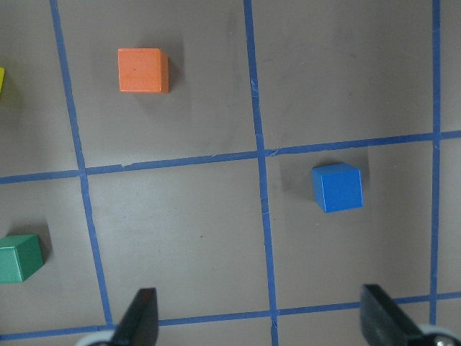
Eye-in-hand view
**Question:** Which horizontal and vertical shift centers the end effector on the yellow block located at (x=2, y=70)?
**Answer:** 30.7cm left; 15.9cm up.

**Question:** How far should I advance the hand so its fingertips are level with the blue block located at (x=336, y=183)?
**Answer:** 25.4cm.

**Question:** How far is it from the fingertips to the green block located at (x=21, y=259)?
**Answer:** 40.1cm.

**Question:** What's the depth of the yellow block located at (x=2, y=70) in this frame?
**Answer:** 42.6cm.

**Question:** Is the blue block located at (x=336, y=183) left or right of the robot hand?
**Answer:** Right.

